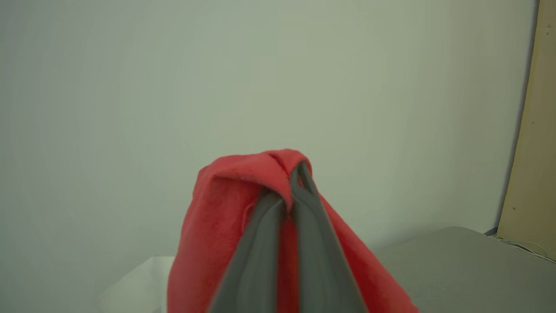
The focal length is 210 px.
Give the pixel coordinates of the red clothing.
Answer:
(225,208)

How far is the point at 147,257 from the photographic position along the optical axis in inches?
18.72
